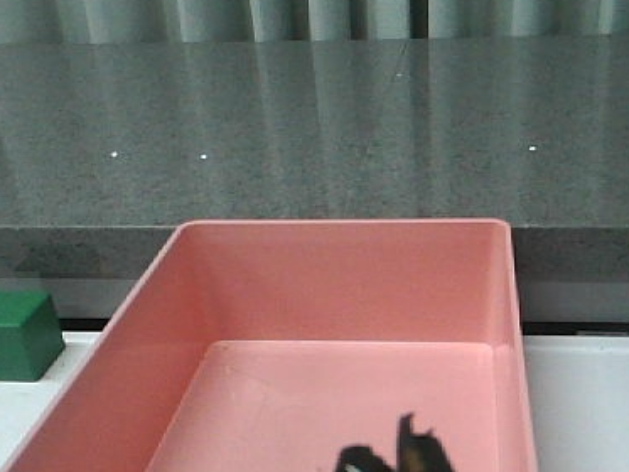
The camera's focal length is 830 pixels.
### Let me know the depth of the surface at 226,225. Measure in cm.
Approximately 60.4 cm.

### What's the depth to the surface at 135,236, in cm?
Approximately 63.6 cm.

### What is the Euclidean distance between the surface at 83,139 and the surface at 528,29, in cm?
Approximately 62.1 cm.

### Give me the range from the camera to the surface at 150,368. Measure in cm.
Approximately 53.4 cm.

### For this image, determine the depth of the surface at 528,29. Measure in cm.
Approximately 112.3 cm.

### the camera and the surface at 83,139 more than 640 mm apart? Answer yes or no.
Yes.

